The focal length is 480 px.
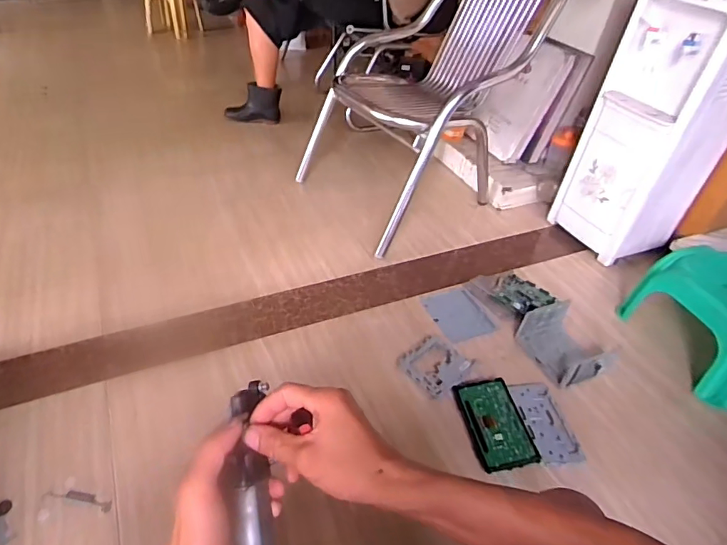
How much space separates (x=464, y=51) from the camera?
4.884ft

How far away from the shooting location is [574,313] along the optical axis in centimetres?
132.9

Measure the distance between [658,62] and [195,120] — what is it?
5.576ft

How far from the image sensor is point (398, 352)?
118.4cm

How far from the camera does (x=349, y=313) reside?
1295 millimetres

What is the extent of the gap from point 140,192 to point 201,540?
4.846 feet

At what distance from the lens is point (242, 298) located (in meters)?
1.289

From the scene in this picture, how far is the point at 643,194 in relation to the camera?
1302 millimetres

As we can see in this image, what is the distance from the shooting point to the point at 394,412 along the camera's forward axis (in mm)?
1054

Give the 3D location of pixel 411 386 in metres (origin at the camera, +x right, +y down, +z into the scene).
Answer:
(0.107, 0.261, 1.106)

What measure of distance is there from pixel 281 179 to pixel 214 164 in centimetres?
27.9

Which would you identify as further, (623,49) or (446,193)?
(446,193)

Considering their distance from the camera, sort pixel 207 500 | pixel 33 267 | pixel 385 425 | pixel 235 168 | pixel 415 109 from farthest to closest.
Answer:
pixel 235 168, pixel 415 109, pixel 33 267, pixel 385 425, pixel 207 500

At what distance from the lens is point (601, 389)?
116.5 cm

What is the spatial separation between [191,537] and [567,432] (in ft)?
3.065

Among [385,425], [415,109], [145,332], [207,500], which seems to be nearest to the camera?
[207,500]

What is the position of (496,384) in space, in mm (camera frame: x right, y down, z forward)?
(296, 253, 1109)

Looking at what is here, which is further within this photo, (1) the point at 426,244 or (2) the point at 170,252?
(1) the point at 426,244

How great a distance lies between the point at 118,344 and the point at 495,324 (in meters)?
0.942

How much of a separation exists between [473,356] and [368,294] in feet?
1.064

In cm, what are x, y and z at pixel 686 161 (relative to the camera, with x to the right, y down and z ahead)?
(78.0, -26.9, 122.9)

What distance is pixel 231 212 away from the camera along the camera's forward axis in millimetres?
1553

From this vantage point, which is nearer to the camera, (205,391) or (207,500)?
(207,500)
